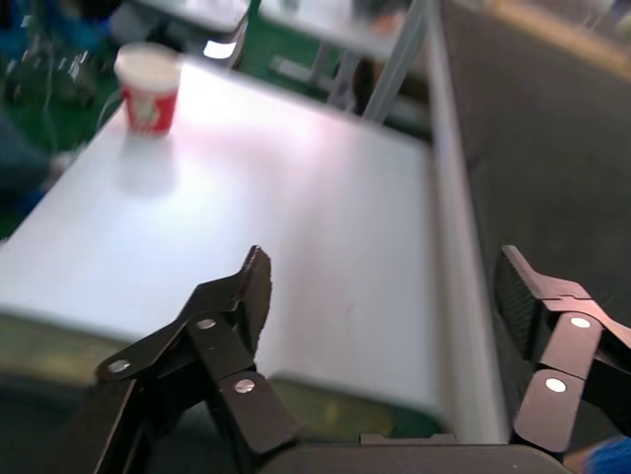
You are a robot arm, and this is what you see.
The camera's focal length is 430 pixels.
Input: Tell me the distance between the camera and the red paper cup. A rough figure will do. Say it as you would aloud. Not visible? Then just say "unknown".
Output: five hundred eighty-three millimetres
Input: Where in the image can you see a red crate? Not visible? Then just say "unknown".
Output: unknown
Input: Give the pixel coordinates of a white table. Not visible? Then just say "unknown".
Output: (x=259, y=197)
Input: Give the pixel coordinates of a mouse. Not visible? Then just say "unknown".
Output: unknown
